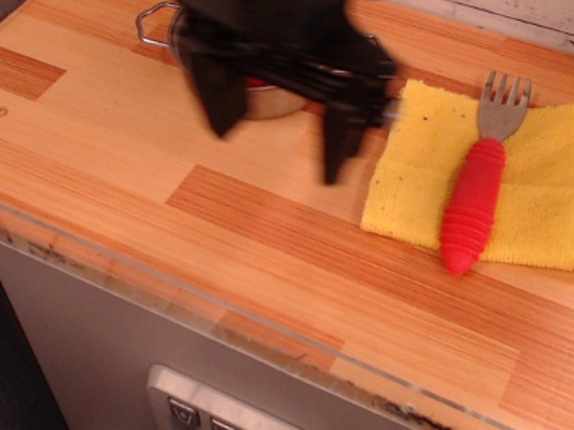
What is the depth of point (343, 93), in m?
0.354
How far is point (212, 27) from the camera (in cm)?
37.8
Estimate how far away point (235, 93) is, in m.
0.407
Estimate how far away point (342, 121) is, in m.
0.356
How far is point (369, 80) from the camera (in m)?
0.356
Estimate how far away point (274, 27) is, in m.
0.348
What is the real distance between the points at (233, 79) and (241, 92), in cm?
1.4
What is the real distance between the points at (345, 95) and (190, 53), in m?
0.072
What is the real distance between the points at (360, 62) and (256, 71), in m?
0.054
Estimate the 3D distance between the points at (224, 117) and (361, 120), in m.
0.072
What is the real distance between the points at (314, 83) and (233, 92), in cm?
5.4
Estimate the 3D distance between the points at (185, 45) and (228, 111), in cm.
4.3
